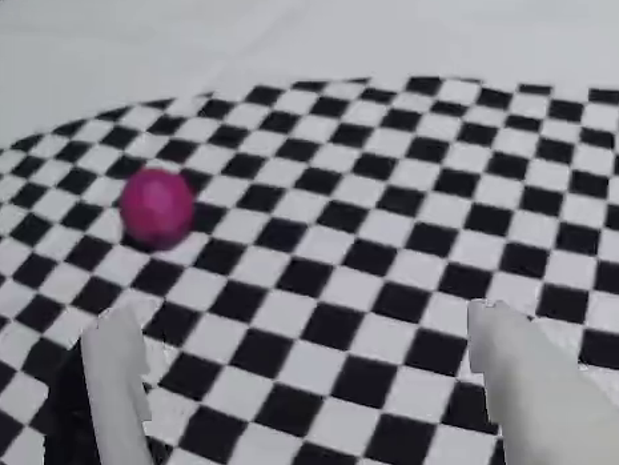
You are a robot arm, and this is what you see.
distance from the spot at pixel (145, 220) to the spot at pixel (553, 257)? In cm, please.
17.0
Estimate depth: the spot at pixel (53, 101). In cm, please.
42.8
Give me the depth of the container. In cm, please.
not in the image
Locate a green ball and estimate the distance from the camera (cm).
not in view
Where in the image can you see the pink ball?
(156, 205)
